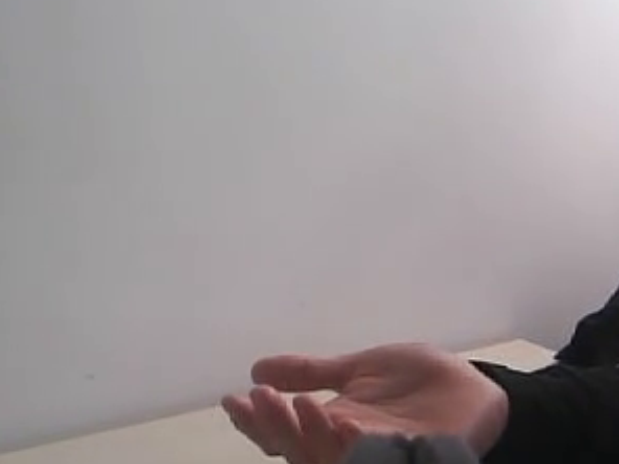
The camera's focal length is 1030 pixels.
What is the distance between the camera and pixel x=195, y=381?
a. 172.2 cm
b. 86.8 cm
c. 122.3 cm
b

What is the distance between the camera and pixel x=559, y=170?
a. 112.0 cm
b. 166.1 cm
a

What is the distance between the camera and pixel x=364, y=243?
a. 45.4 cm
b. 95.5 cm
b

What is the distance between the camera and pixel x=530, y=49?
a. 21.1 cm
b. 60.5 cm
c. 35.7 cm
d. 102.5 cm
d

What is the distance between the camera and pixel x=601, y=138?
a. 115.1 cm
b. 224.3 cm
a

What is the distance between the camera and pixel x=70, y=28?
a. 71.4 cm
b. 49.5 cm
a

